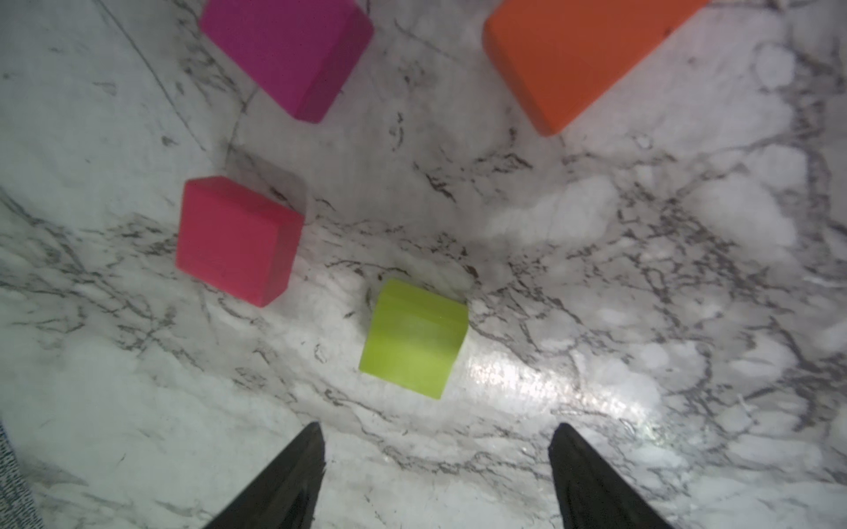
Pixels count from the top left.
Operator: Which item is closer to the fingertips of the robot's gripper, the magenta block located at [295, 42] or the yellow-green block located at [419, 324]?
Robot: The yellow-green block
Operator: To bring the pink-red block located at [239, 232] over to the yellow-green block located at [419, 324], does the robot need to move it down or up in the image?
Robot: Down
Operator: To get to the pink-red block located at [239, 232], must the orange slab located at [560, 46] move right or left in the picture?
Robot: Left
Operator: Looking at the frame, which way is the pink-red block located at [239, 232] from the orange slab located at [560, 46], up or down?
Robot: Down
